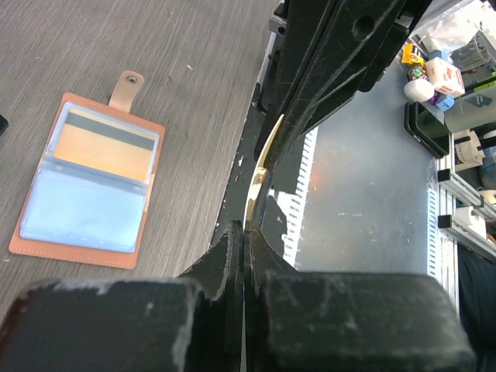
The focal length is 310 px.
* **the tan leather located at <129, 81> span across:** 20 mm.
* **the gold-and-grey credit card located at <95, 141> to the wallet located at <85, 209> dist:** 69 mm.
